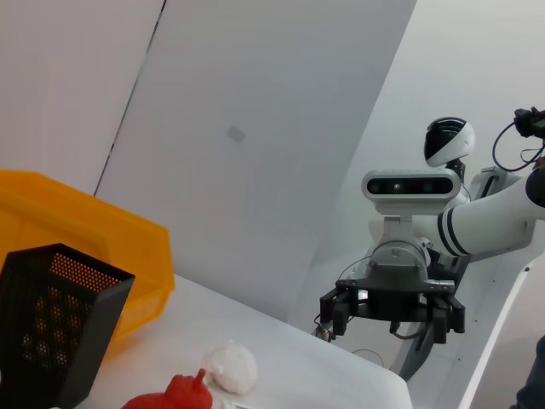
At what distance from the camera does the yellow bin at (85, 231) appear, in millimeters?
472 mm
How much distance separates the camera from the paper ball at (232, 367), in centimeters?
54 cm
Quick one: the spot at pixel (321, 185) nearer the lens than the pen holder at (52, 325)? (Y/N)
N
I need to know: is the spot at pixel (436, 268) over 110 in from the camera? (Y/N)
N
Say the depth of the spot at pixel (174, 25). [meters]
0.89 m
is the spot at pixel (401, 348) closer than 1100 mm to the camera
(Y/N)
N
